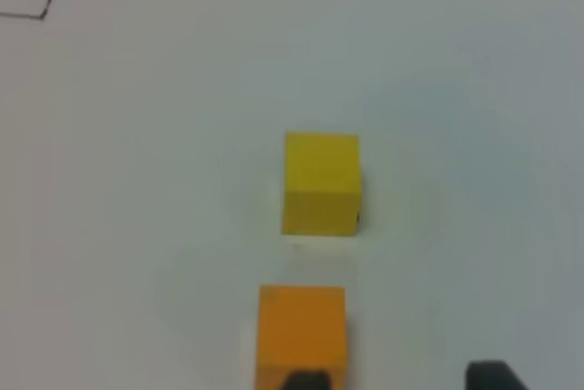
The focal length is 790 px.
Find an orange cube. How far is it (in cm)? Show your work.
Location: (303, 332)
Edge pixels: (257, 343), (347, 343)
Size in the image = 347 - 257 = 90 px
Physical size ≈ 4.0 cm
Depth = focal length · physical size / size in the image = 790 · 4.0 / 90 = 35.1 cm
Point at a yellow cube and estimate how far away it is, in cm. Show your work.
Location: (323, 173)
Edge pixels: (320, 234), (325, 134)
Size in the image = √((325 - 320)² + (234 - 134)²) = 100 px
Physical size ≈ 5.4 cm
Depth = focal length · physical size / size in the image = 790 · 5.4 / 100 = 42.7 cm
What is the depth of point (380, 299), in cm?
41.2
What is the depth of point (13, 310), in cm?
37.6
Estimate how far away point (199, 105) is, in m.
0.476
